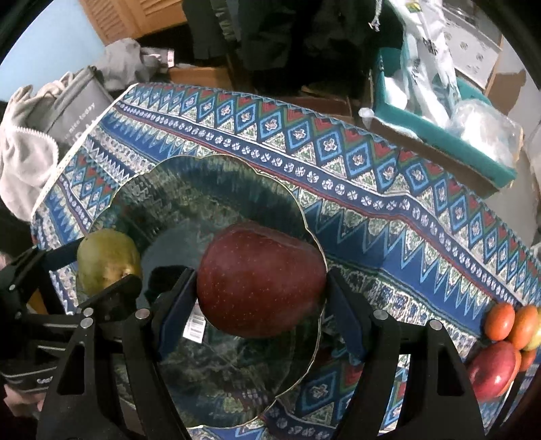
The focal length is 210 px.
closer one? the spot at (298, 173) / the spot at (184, 137)
=> The spot at (298, 173).
How far apart, point to point, are the spot at (206, 277) and the spot at (118, 229)? [inches]
=> Approximately 7.0 inches.
What's the z-distance of the spot at (266, 391) from the camera? [inches]
=> Approximately 5.2 inches.
please estimate depth for the spot at (197, 232)
[inches]
=> Approximately 8.4 inches.
What's the camera's distance to the spot at (206, 277)? [inches]
=> Approximately 3.7 inches.
